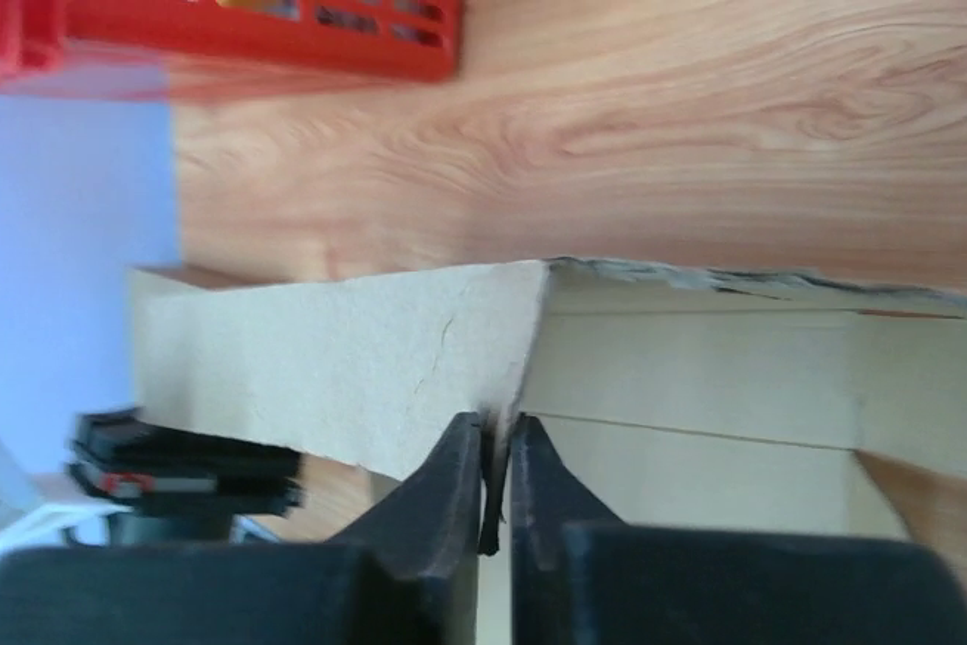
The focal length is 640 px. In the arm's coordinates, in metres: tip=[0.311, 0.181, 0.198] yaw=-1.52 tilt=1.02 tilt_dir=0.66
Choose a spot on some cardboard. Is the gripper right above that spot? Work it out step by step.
Cardboard: pixel (715, 384)
Spot straight below the gripper: (769, 355)
Gap right in the picture ≈ -0.025 m
Gap up in the picture ≈ -0.016 m
Picture right, in the arm's axes = (cos(yaw), sin(yaw)) = (cos(-1.52), sin(-1.52)) = (0.051, -0.999)
Picture up, in the arm's axes = (-sin(yaw), cos(yaw)) = (0.999, 0.051)
Move = gap right · picture right + gap up · picture up = -0.025 · (0.051, -0.999) + (-0.016) · (0.999, 0.051) = (-0.017, 0.024) m
Goal = tip + move = (0.311, 0.181) + (-0.017, 0.024) = (0.294, 0.205) m
Length of the move = √((-0.017)² + 0.024²) = 0.029 m
Lined up (within 0.02 m)? 0.029 ≥ 0.02, so no
